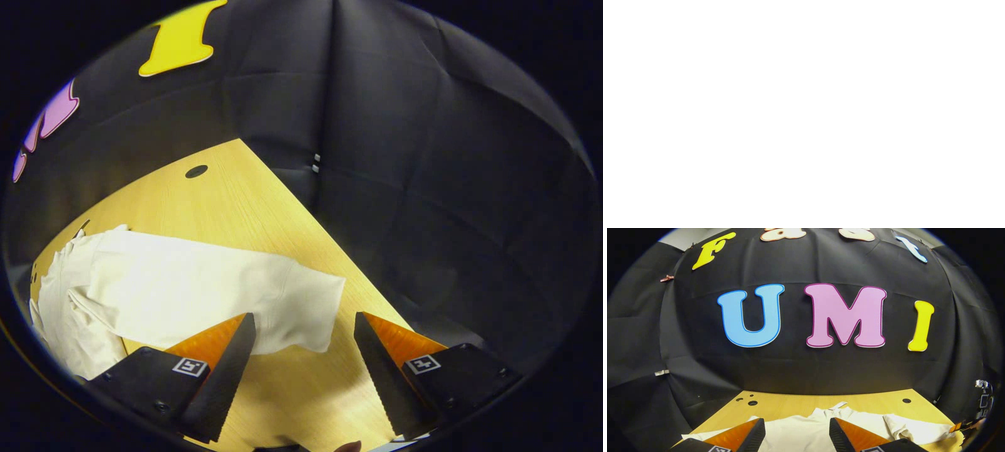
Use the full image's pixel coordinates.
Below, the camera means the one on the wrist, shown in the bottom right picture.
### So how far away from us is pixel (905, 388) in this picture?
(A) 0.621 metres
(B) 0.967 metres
(A) 0.621 metres

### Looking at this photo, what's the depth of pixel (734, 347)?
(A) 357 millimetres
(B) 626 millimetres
(B) 626 millimetres

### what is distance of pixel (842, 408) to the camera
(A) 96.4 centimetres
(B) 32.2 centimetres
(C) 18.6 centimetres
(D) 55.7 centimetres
(D) 55.7 centimetres

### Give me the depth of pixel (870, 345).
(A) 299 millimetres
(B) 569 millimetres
(B) 569 millimetres

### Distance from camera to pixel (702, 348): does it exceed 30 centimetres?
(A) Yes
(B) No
(A) Yes

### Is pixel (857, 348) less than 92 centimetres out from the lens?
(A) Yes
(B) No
(A) Yes

